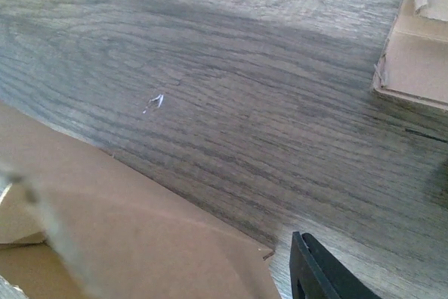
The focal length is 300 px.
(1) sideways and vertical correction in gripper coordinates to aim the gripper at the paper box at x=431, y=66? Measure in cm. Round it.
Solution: right: 11 cm / up: 4 cm
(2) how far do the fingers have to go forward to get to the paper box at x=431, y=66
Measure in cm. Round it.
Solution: 11 cm
